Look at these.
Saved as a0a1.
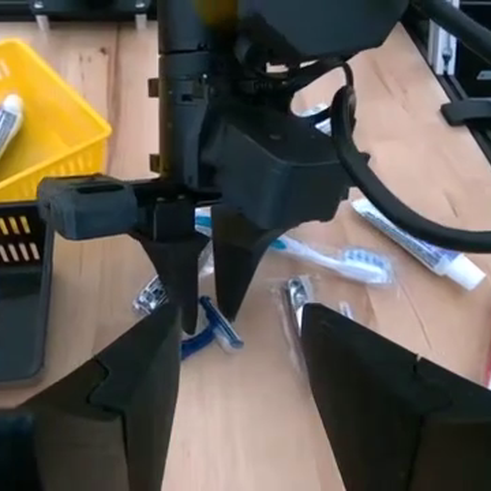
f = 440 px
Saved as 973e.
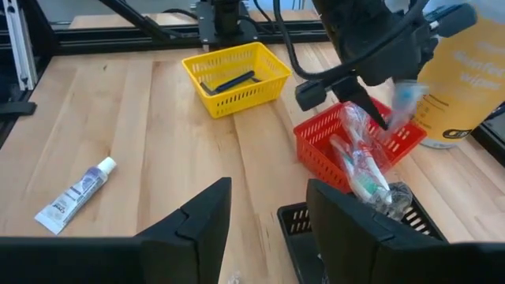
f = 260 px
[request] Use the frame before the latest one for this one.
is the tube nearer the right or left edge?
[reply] right
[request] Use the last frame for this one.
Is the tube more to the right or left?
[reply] left
